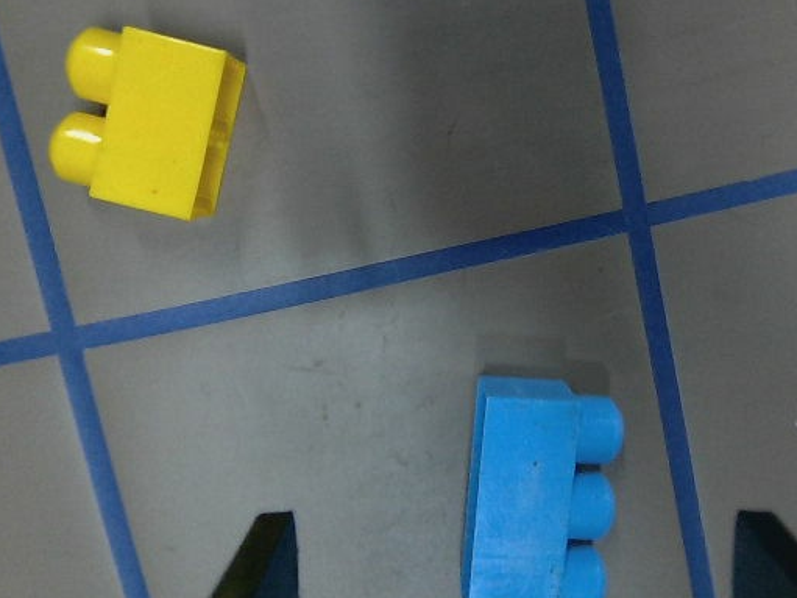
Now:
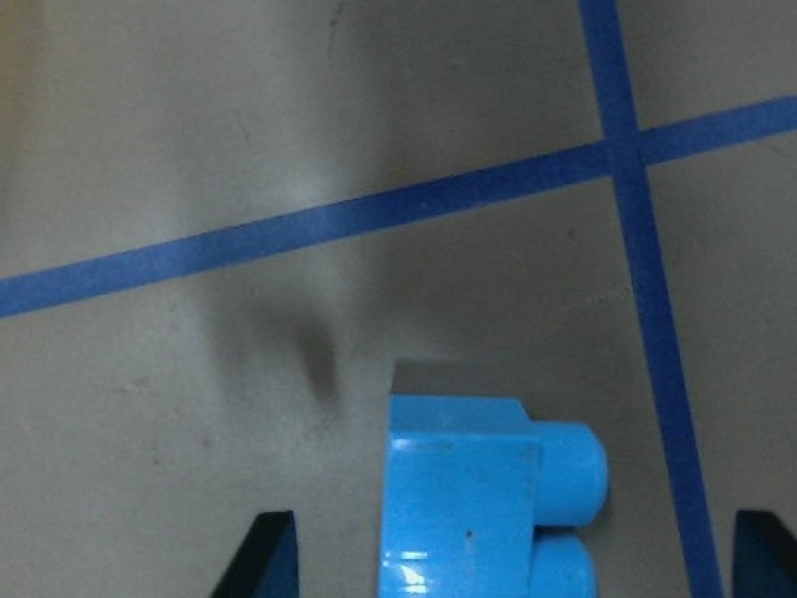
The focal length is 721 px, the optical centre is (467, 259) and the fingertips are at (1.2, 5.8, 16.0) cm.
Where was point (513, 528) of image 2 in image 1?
[563, 462]
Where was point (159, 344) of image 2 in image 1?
[331, 339]
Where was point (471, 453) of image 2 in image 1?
[536, 411]
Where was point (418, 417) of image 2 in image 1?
[502, 388]
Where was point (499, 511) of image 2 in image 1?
[554, 450]
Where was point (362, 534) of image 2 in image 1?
[458, 469]
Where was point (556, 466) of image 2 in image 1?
[590, 422]
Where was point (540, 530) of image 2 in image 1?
[579, 466]
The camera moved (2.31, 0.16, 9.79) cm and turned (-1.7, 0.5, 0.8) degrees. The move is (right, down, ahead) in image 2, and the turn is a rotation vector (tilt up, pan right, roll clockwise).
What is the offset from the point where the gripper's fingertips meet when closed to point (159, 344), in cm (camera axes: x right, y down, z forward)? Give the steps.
In image 1: (331, 339)
Lens distortion: small
Corrected for the turn = (331, 339) rotated by (1.7, -0.5, -0.8) degrees = (326, 319)
Disparity in x = 326 - 159 = 167 px
Pixels from centre = 326 - 467 = -141 px
Depth = (focal length * move right - pixels from centre * move ahead) / disparity = (721 * 2.31 - (-141) * 9.79) / 167 = (1665.51 - (-1380.39)) / 167 = 3045.9 / 167 = 18.2 cm
Right of the camera = (x - centre x) * depth / focal length = (159 - 467) * 18.2 / 721 = -7.8 cm
Down from the camera = (y - centre y) * depth / focal length = (344 - 259) * 18.2 / 721 = 2.1 cm
Offset = (right, down, depth) - fingertips = (-7.8, 2.1, 18.2) - (1.2, 5.8, 16.0) = (-9.0, -3.7, 2.2) cm
Is that point where the fingertips would close? no
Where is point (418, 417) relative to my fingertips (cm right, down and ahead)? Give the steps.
In image 1: (502, 388)
Lens distortion: small
Corrected for the turn = (502, 388) rotated by (1.7, -0.5, -0.8) degrees = (497, 366)
Disparity in x = 497 - 418 = 79 px
Pixels from centre = 497 - 467 = 30 px
Depth = (focal length * move right - pixels from centre * move ahead) / disparity = (721 * 2.31 - 30 * 9.79) / 79 = (1665.51 - 293.7) / 79 = 1371.81 / 79 = 17.4 cm
Right of the camera = (x - centre x) * depth / focal length = (418 - 467) * 17.4 / 721 = -1.2 cm
Down from the camera = (y - centre y) * depth / focal length = (417 - 259) * 17.4 / 721 = 3.8 cm
Offset = (right, down, depth) - fingertips = (-1.2, 3.8, 17.4) - (1.2, 5.8, 16.0) = (-2.4, -2.0, 1.4) cm
Is that point where the fingertips would close? no
